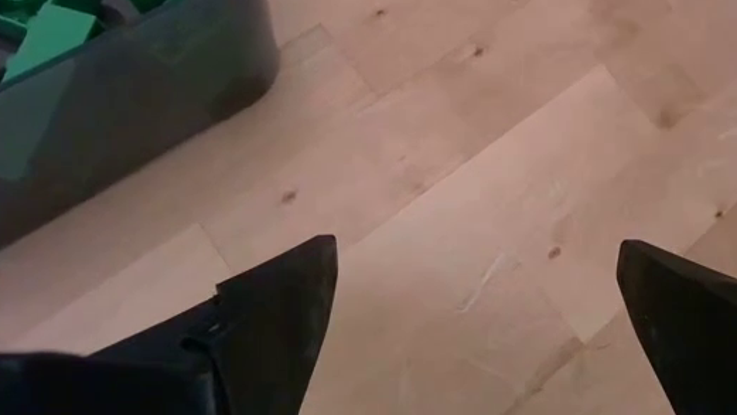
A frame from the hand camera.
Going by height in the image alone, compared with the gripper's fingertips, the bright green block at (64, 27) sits higher.
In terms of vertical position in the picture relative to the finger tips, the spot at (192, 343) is further down.
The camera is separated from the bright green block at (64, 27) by 17.1 centimeters.
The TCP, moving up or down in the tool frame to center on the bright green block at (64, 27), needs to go 5.4 centimeters up.
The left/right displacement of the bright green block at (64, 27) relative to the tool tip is 15.1 centimeters to the left.
